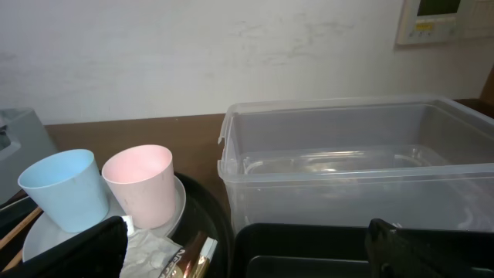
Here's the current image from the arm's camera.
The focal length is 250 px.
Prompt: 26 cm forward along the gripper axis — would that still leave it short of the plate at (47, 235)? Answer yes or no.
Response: No

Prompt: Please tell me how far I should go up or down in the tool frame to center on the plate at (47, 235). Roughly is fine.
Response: The TCP, moving up or down in gripper coordinates to center on the plate at (47, 235), needs to go 16 cm down.

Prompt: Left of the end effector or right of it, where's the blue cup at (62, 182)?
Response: With the gripper as reference, the blue cup at (62, 182) sits to the left.

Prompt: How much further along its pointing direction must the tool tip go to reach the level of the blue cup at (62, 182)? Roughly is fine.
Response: In the gripper's forward direction, the gap from the tips to the blue cup at (62, 182) measures 14 cm.

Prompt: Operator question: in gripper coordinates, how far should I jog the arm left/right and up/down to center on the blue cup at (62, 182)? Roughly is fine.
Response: To center the blue cup at (62, 182) on the tool axis, the gripper moves 19 cm left and 8 cm down.

